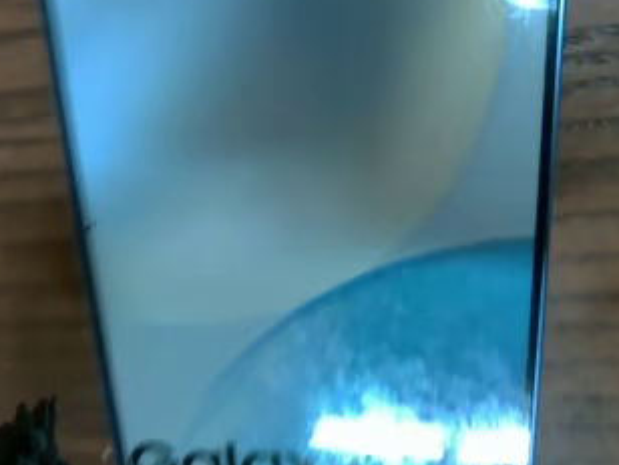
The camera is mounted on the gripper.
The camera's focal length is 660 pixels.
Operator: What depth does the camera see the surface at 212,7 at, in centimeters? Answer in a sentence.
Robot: The camera is separated from the surface at 212,7 by 9.5 cm.
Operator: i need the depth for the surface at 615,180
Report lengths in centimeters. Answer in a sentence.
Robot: The estimated depth of the surface at 615,180 from the camera is 10.4 cm.
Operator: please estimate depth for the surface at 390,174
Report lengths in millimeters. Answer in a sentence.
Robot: From where the picture was taken, the surface at 390,174 is about 100 mm away.
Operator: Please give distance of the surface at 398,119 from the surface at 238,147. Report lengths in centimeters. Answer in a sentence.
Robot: Measured in 3D, the distance from the surface at 398,119 to the surface at 238,147 is 2.5 cm.
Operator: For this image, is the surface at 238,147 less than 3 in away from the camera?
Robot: No
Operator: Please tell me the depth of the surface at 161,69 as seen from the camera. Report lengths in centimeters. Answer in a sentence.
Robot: The distance between the lens and the surface at 161,69 is 9.9 cm.
